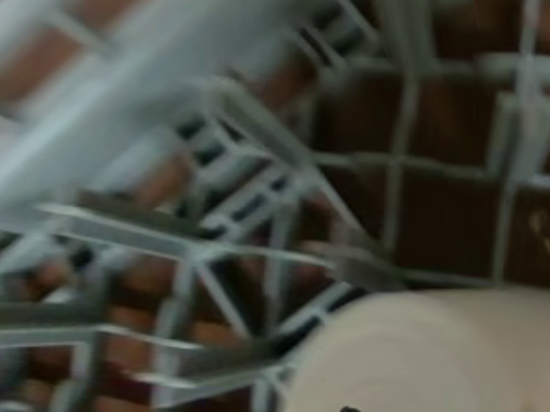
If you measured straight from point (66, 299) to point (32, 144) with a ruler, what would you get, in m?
I'd say 0.065 m.
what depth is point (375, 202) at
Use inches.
I'd say 8.5 in.
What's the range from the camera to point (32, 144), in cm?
21.2 cm.
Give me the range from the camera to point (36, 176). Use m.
Estimated at 0.225 m.
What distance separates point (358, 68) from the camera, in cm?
22.4 cm from the camera.
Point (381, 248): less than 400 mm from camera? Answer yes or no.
yes
